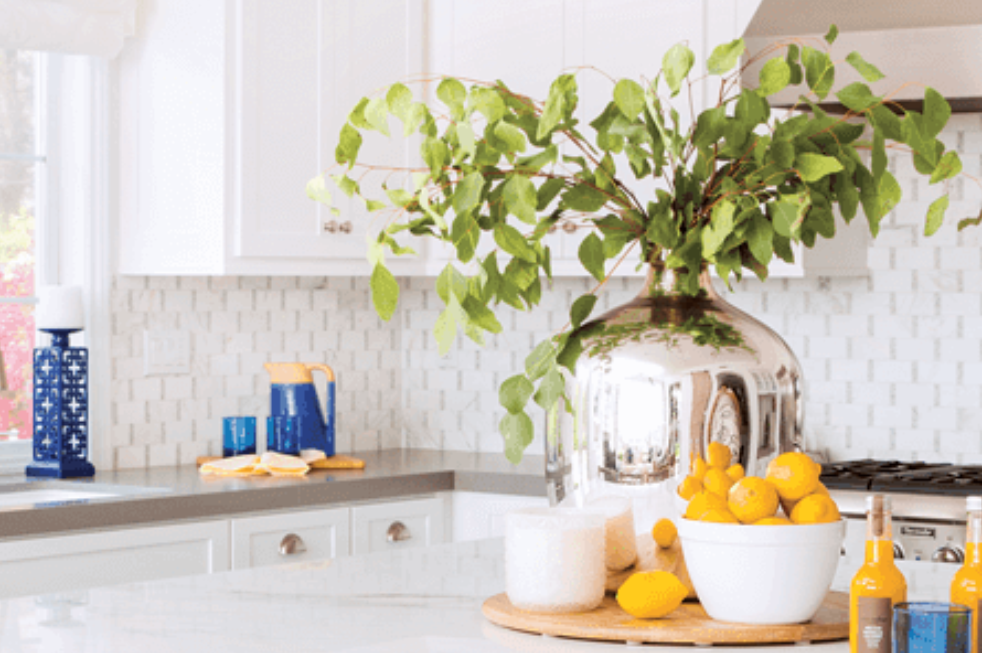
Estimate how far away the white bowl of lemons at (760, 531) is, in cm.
288.5
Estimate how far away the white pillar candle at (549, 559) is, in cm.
298.6
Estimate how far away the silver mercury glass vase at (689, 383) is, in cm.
312.7
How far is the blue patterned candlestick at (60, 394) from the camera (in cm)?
551.2
